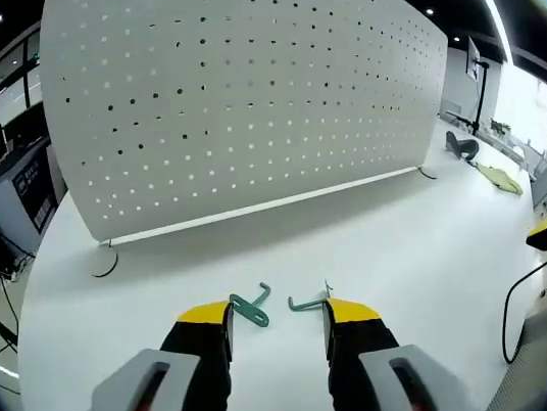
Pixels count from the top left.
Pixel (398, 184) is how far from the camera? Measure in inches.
15.6 inches
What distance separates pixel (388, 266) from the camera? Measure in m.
0.234 meters
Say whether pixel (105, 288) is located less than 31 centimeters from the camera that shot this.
yes
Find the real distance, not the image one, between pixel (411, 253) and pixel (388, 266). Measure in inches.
2.0 inches
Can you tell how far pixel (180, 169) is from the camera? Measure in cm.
23.3 centimeters
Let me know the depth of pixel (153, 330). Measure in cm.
16.2 centimeters
